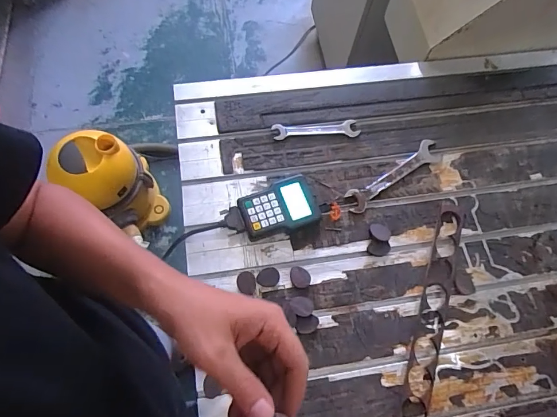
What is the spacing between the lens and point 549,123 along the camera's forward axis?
91.1 centimetres

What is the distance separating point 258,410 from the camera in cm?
25.8

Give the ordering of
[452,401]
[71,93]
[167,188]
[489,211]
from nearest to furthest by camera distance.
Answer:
[452,401], [489,211], [167,188], [71,93]

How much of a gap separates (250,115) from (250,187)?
172 mm

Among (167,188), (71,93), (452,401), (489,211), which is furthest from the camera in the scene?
(71,93)

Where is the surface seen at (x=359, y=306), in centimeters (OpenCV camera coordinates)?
(15.2, 18.4, 73.0)

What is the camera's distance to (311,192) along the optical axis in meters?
0.779

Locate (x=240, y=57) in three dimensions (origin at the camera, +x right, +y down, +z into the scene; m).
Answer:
(-0.183, -0.730, 1.881)

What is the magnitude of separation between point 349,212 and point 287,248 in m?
0.148

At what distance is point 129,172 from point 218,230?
687 mm

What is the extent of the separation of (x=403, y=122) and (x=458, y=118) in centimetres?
13.5

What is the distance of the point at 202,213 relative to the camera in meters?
0.784

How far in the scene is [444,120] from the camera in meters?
0.899

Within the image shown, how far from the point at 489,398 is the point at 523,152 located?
53.3 cm

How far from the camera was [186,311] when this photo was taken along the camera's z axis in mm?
283

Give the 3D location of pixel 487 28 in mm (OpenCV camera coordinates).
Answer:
(471, -405, 876)

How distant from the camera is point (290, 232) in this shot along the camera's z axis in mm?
773

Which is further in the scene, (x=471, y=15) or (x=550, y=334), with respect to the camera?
(x=471, y=15)

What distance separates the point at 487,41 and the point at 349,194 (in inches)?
21.05

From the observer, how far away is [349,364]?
2.277 feet

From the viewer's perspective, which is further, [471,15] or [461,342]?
[471,15]

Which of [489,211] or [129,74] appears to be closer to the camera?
[489,211]

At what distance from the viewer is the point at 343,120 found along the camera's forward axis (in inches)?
34.52
